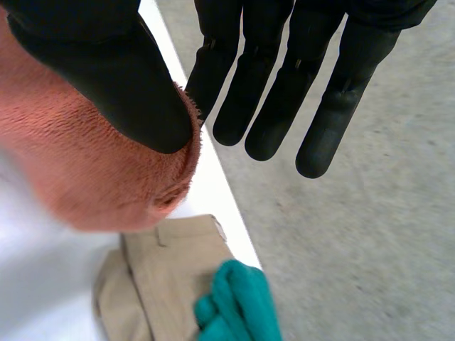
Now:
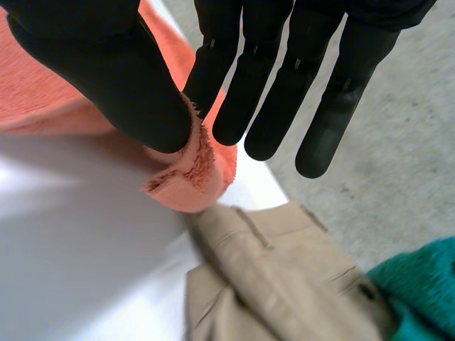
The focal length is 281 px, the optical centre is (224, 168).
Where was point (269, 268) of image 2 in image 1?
[149, 257]
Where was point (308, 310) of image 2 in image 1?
[159, 282]
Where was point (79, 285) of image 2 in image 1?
[42, 250]
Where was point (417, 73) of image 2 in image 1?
hidden
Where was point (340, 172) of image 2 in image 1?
[276, 190]
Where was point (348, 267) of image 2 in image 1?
hidden
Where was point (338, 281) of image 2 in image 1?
[200, 271]
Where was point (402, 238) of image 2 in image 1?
[312, 249]
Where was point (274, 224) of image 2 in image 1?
[178, 229]
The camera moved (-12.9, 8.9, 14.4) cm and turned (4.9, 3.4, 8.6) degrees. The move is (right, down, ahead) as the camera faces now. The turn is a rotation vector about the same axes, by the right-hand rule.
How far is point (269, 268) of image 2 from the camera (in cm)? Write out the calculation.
In image 1: (149, 257)
Lens distortion: small
Corrected for the turn = (149, 257) rotated by (-4.9, -3.4, -8.6) degrees = (145, 298)
Parallax in x = 145 - 269 = -124 px
Pixels from centre = 145 - 224 = -79 px
Depth = (focal length * move right - pixels from centre * move ahead) / parallax = (281 * (-12.9) - (-79) * 14.4) / (-124) = (-3624.9 - (-1137.6)) / (-124) = -2487.3 / (-124) = 20.1 cm
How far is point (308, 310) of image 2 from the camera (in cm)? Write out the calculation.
In image 1: (159, 282)
Lens distortion: small
Corrected for the turn = (159, 282) rotated by (-4.9, -3.4, -8.6) degrees = (159, 323)
Parallax in x = 159 - 308 = -149 px
Pixels from centre = 159 - 224 = -65 px
Depth = (focal length * move right - pixels from centre * move ahead) / parallax = (281 * (-12.9) - (-65) * 14.4) / (-149) = (-3624.9 - (-936)) / (-149) = -2688.9 / (-149) = 18.0 cm
